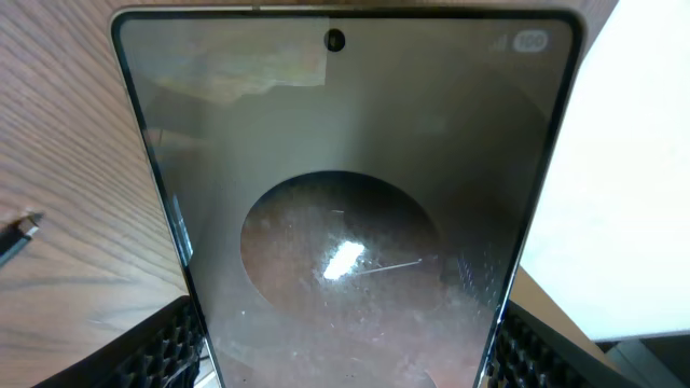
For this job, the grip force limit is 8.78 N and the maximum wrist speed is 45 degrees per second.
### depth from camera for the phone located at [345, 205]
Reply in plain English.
The depth is 78 millimeters.

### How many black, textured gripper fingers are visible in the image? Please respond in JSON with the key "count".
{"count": 2}

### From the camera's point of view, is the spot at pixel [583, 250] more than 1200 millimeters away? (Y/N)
N.

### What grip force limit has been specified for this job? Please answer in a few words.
8.78 N

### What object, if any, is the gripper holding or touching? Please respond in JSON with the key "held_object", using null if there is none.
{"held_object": "phone"}

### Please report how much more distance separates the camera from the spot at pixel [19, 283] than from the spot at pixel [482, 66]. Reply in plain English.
Roughly 145 millimeters.

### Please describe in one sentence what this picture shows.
A phone with a reflective, mostly grey screen is positioned between two black, textured gripper fingers above a wood-grained surface, with a white area on the right and the tip of a dark, slender object on the left.

